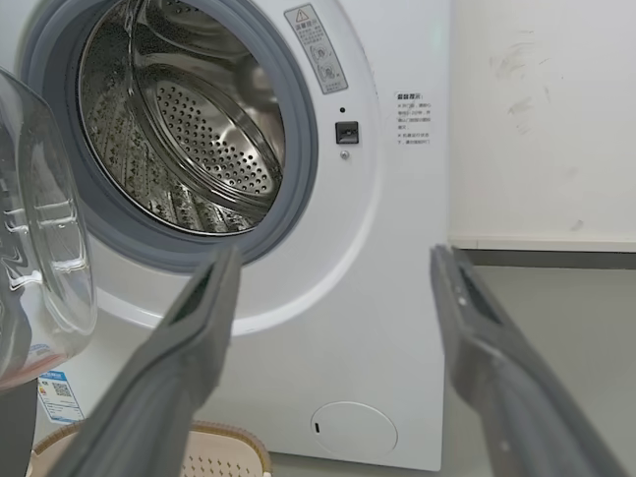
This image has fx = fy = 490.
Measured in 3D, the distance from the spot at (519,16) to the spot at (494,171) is 30.7 centimetres.
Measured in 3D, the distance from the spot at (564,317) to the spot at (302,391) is 60.6 centimetres.
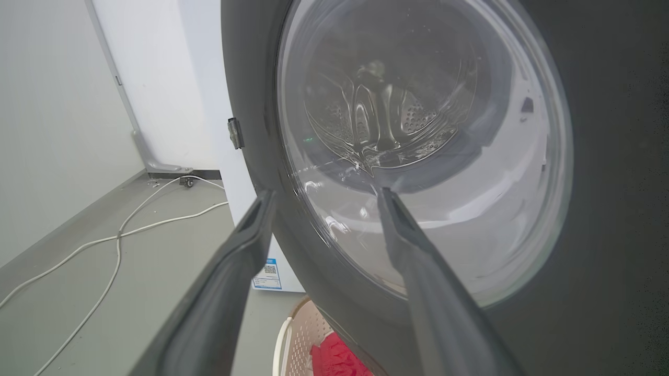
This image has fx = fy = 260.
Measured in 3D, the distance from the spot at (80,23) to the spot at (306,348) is 124.2 centimetres.
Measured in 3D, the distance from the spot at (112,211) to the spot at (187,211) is 32.8 centimetres.
